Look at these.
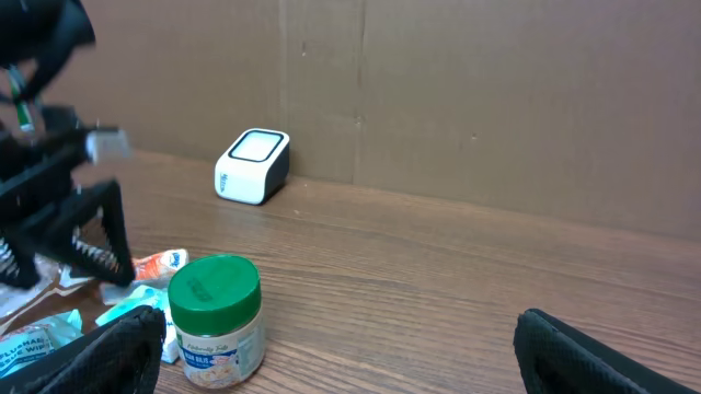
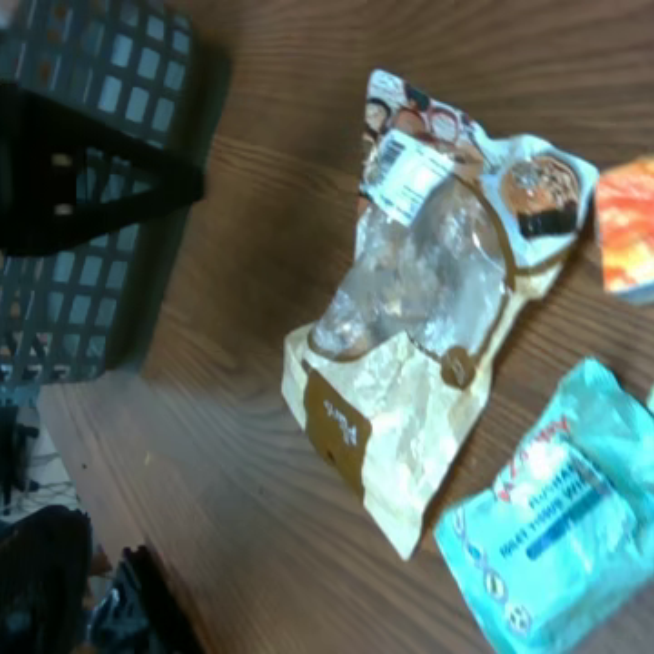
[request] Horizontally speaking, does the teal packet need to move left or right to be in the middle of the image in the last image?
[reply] left
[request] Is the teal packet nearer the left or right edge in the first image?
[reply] left
